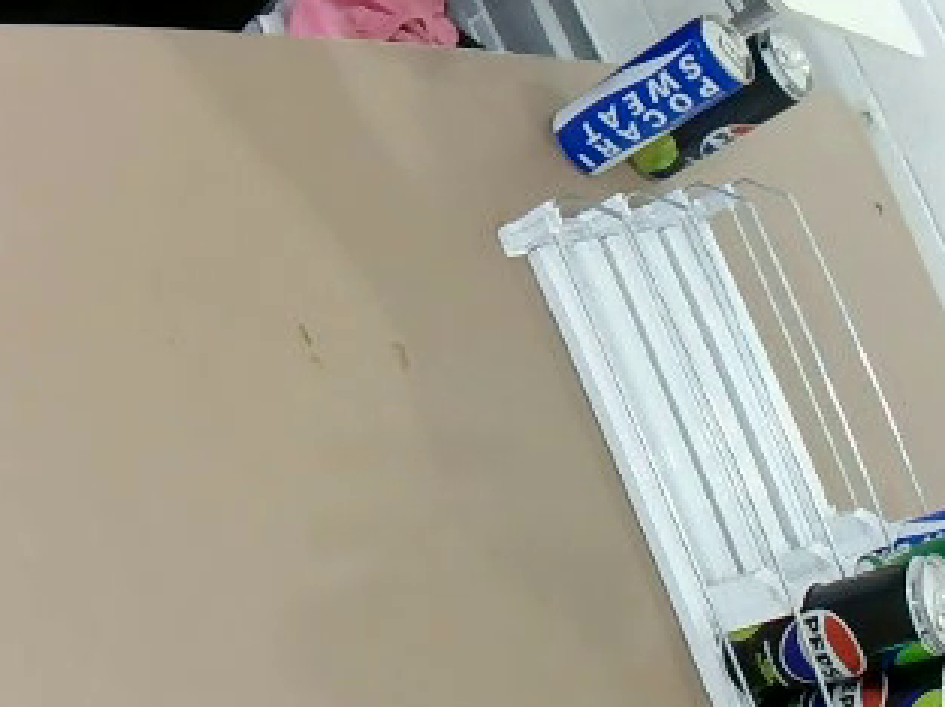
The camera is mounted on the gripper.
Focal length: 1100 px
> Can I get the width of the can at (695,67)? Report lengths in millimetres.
50 millimetres
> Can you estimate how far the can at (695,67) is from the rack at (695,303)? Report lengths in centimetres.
17.2 centimetres
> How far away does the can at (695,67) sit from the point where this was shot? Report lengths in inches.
25.1 inches
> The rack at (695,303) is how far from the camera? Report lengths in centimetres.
74.2 centimetres
